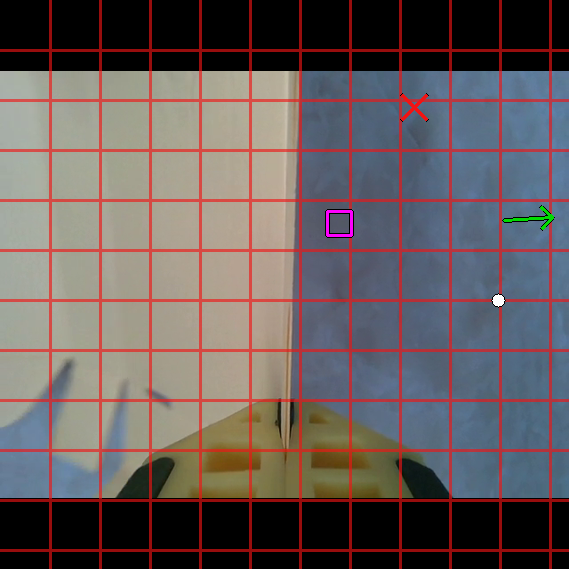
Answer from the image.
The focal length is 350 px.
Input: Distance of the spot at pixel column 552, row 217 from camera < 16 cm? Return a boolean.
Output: false
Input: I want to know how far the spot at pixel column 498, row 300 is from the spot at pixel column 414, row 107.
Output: 17.8 cm
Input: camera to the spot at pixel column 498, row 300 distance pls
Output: 30.5 cm
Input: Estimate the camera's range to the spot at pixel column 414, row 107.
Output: 27.2 cm
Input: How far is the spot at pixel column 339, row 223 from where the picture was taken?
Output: 26.6 cm
